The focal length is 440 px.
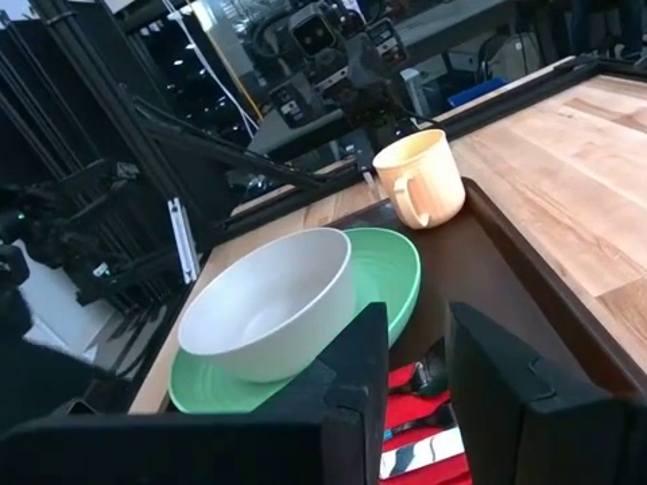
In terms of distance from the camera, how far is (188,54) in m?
3.748

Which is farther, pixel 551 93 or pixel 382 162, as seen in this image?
pixel 551 93

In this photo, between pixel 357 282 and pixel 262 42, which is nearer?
pixel 357 282

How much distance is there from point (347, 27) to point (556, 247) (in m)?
0.378

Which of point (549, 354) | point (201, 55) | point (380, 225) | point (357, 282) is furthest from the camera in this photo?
point (201, 55)

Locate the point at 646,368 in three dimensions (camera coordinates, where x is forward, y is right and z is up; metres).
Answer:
(0.235, 0.189, -0.074)

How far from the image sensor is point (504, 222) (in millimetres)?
394

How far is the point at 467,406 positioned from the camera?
0.266 ft

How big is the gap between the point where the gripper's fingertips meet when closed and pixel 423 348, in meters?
0.243

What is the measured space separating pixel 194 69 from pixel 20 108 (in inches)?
57.06

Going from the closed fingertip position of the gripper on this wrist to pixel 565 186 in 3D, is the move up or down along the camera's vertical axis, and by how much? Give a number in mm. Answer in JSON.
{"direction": "up", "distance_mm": 78}

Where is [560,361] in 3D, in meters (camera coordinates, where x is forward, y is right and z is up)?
(0.263, 0.151, -0.076)

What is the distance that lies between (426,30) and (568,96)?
48.2cm

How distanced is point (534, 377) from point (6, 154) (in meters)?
3.365

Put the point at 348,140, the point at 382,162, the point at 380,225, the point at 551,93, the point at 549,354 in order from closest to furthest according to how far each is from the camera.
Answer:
the point at 549,354, the point at 382,162, the point at 380,225, the point at 551,93, the point at 348,140

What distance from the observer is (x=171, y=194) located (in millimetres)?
765

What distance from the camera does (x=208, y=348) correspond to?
40.0 cm

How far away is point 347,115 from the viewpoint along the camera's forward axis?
700mm

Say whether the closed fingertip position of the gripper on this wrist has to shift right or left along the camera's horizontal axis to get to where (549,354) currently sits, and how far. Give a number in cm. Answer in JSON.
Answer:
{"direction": "right", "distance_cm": 12.5}

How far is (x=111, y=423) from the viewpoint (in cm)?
3.7

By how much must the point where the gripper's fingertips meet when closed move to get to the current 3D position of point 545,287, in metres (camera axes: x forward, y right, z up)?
(0.198, 0.140, -0.015)

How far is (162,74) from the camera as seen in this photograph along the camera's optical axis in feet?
12.391

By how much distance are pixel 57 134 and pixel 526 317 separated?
9.890 feet

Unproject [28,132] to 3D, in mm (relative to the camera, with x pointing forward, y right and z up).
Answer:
(2717, -1695, 637)

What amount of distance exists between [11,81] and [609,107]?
2.980 meters

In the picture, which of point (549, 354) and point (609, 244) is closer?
point (549, 354)

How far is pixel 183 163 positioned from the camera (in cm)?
77.8
